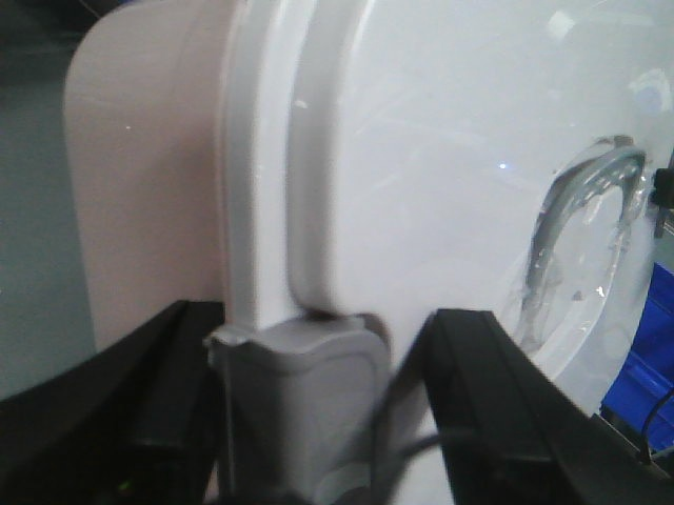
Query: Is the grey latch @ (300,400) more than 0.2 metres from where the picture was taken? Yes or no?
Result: No.
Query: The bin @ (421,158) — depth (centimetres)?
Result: About 10.0 centimetres from the camera.
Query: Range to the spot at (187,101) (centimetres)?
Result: Approximately 8.7 centimetres.
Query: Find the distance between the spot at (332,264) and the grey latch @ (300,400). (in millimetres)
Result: My estimate is 23 millimetres.
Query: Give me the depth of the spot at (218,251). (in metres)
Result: Close to 0.092 metres.
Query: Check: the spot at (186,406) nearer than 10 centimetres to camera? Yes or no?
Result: Yes.
